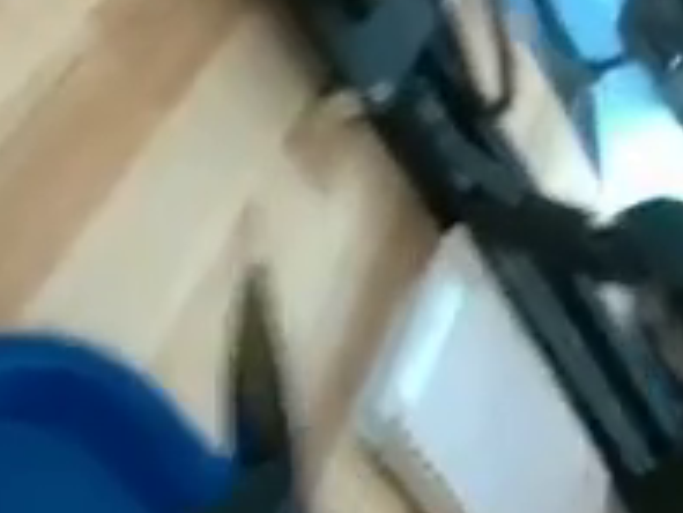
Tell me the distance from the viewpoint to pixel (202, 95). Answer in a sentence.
The depth is 0.417 metres.
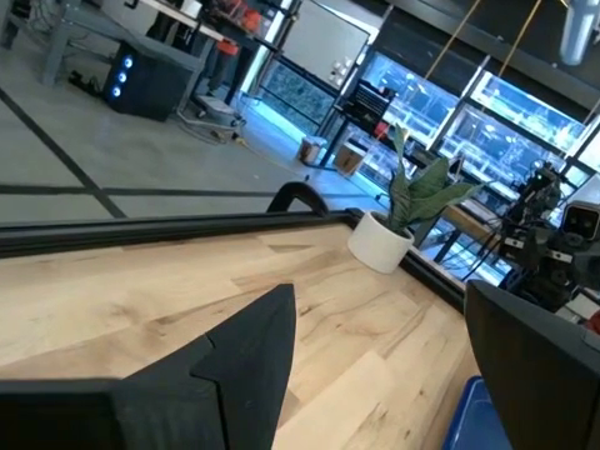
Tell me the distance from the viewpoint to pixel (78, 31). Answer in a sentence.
The depth is 3.275 metres.
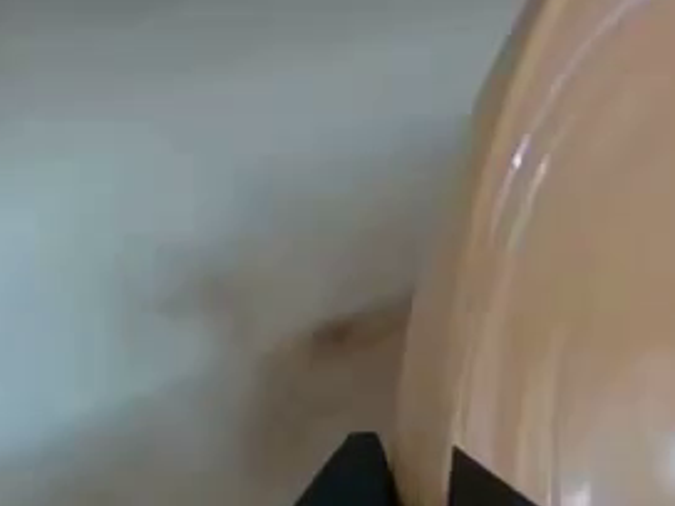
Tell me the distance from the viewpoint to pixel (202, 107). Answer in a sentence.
The depth is 0.194 metres.
